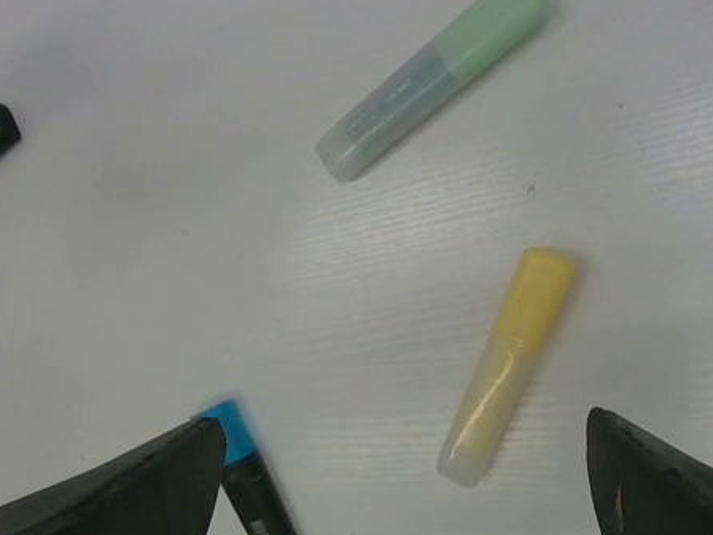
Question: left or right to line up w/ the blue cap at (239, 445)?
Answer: Left.

